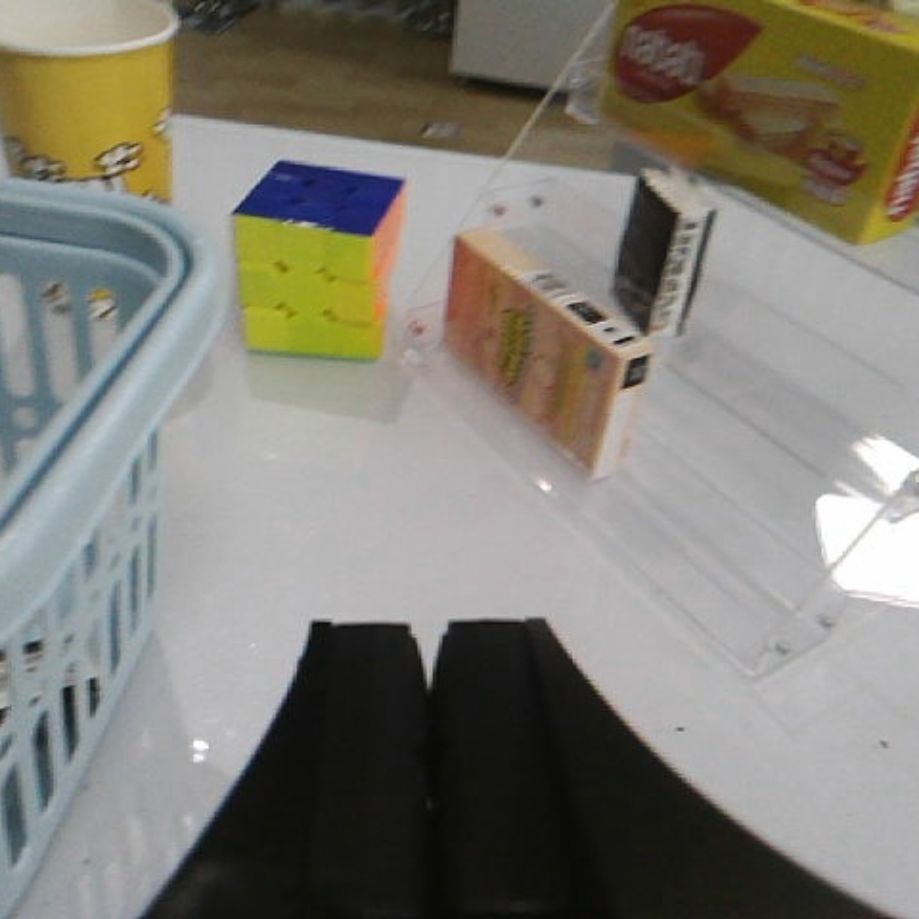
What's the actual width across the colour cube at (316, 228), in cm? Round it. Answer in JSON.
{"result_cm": 10}
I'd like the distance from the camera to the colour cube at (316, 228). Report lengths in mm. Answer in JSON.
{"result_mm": 554}
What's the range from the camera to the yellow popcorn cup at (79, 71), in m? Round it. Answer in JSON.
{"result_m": 0.52}
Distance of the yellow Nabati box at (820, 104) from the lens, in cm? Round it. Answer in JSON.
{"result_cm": 44}
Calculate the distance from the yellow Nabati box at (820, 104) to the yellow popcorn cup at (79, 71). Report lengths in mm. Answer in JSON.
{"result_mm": 380}
